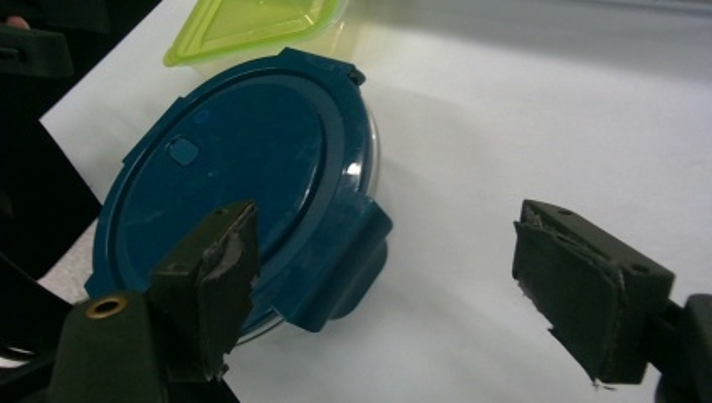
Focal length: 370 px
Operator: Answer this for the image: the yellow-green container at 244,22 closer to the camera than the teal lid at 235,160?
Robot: No
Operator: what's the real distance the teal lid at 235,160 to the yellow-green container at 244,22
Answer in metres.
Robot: Approx. 0.160 meters
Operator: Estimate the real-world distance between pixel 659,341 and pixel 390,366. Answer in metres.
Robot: Approx. 0.119 meters
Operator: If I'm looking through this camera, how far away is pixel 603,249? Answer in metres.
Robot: Approx. 0.071 meters
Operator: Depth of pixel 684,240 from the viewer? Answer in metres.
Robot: Approx. 0.143 meters
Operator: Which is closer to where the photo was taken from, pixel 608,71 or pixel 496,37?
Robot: Pixel 608,71
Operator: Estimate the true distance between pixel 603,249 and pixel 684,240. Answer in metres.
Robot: Approx. 0.109 meters
